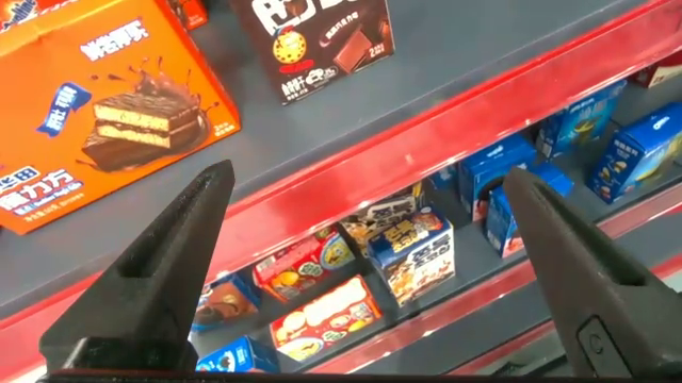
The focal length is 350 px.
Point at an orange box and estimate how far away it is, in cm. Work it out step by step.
Pixel: (339, 313)
Endpoints: (277, 348), (371, 295)
Apparent size = sqrt((371 - 277)^2 + (348 - 295)^2) = 108 px
Physical size ≈ 14.9 cm
Distance = focal length * physical size / apparent size = 350 * 14.9 / 108 = 48.3 cm
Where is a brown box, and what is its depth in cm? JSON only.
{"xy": [318, 37], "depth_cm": 22.5}
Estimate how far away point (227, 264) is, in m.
0.22
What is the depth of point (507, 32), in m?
0.24
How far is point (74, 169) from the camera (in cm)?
22.0
